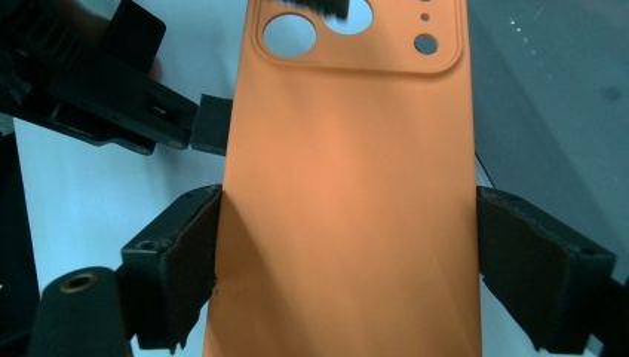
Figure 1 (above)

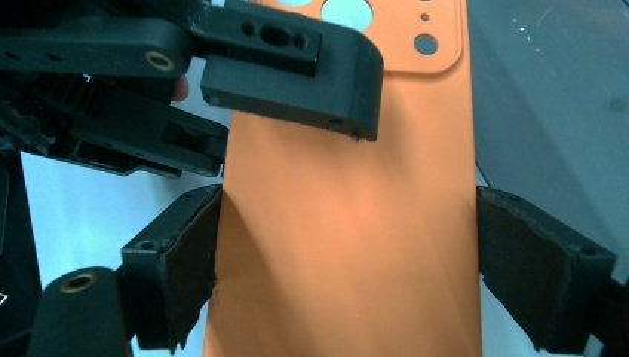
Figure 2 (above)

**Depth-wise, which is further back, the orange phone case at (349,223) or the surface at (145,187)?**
The surface at (145,187).

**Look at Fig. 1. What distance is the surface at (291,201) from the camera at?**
8.1 centimeters.

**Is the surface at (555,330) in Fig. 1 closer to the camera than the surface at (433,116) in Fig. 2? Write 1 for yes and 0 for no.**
1

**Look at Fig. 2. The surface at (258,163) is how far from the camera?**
8.3 centimeters.

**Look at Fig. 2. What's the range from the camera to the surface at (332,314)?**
7.6 centimeters.

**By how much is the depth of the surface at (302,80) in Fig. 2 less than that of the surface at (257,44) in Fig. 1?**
2.1 centimeters.

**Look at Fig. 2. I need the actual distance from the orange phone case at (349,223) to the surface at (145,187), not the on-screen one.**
14.2 centimeters.

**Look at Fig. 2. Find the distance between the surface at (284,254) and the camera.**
7.9 centimeters.

